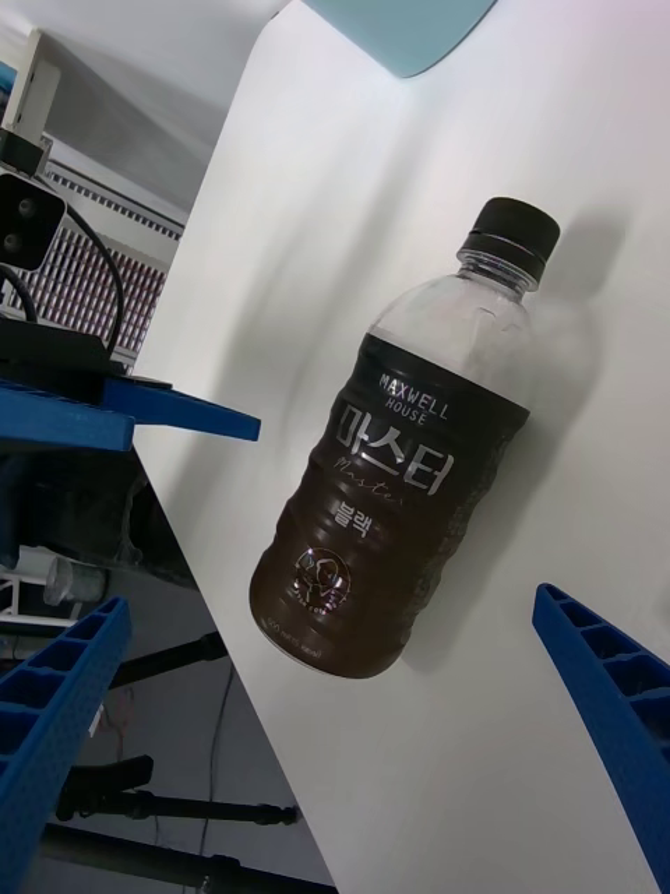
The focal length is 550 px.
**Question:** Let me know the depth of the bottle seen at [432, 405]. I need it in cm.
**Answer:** 18.4 cm

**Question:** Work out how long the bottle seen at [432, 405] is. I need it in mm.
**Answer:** 182 mm

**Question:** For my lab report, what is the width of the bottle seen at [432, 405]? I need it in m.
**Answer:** 0.066 m

